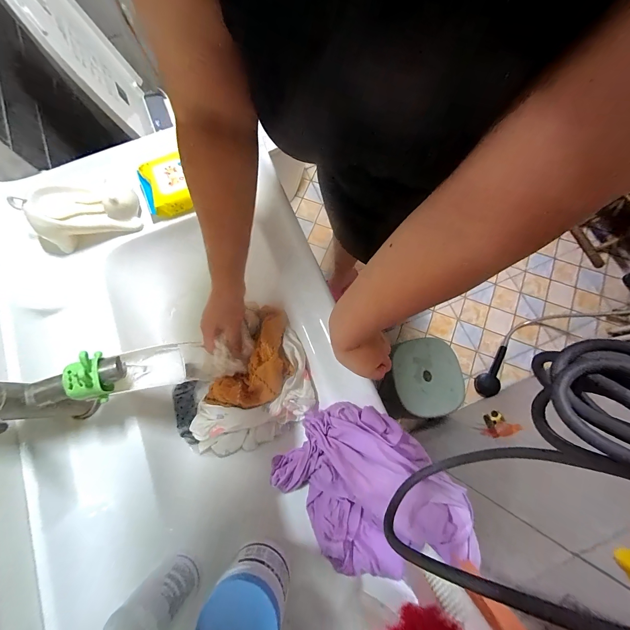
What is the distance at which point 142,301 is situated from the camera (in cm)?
54.5

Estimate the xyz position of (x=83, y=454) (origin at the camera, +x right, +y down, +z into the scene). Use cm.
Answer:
(-33.1, 20.0, 42.2)

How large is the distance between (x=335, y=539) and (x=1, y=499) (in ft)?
1.314

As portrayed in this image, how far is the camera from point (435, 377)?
3.389 ft

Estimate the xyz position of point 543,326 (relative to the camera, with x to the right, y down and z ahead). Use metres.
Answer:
(0.958, 0.050, 1.234)

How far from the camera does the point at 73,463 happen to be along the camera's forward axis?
414 millimetres

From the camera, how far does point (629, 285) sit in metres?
1.197

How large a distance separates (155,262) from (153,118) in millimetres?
754

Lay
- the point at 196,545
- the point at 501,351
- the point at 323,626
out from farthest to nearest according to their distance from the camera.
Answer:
the point at 501,351, the point at 196,545, the point at 323,626

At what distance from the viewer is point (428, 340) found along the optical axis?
102.6 cm

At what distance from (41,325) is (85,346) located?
7.1 cm

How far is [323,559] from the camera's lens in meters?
0.391

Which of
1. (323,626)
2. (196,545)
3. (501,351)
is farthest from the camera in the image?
(501,351)

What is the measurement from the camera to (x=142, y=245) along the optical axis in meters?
0.545

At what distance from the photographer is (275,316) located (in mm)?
495

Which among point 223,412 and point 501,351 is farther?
point 501,351

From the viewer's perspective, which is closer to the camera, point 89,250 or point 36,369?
point 36,369

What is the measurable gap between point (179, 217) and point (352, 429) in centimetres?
46.1

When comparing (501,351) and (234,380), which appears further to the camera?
(501,351)

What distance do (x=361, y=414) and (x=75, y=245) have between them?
555mm

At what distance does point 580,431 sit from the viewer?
0.469 feet

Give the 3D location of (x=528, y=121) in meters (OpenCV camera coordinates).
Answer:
(0.110, -0.099, 0.152)

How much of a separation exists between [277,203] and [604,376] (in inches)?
18.28
